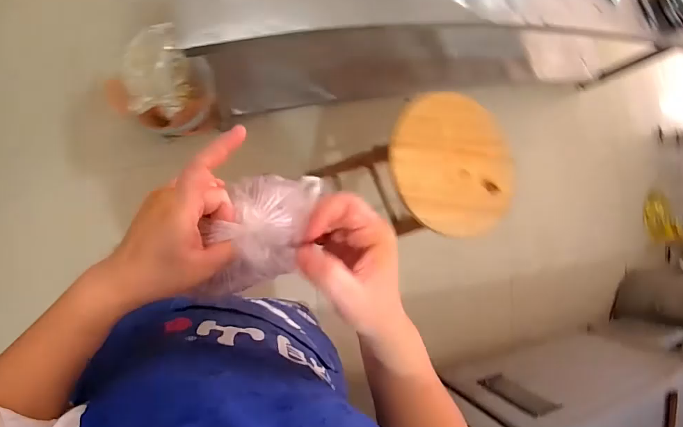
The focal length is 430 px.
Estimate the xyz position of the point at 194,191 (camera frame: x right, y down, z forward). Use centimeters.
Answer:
(-10.4, -1.6, 29.0)

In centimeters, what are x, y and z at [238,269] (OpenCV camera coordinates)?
(-9.3, 5.1, 37.8)

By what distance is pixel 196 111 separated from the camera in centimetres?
113.2

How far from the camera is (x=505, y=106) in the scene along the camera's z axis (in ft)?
4.70

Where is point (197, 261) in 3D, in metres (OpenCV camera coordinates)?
(-0.107, 0.036, 0.303)

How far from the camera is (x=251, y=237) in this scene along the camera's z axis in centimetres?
32.8

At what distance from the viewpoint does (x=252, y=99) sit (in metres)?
1.21

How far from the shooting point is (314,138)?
140.9cm

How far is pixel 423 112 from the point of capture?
0.81 metres

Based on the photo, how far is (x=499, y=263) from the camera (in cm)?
134.3

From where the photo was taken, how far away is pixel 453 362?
1.42 m

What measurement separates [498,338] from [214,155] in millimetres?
1367

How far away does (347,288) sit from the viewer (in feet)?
0.97
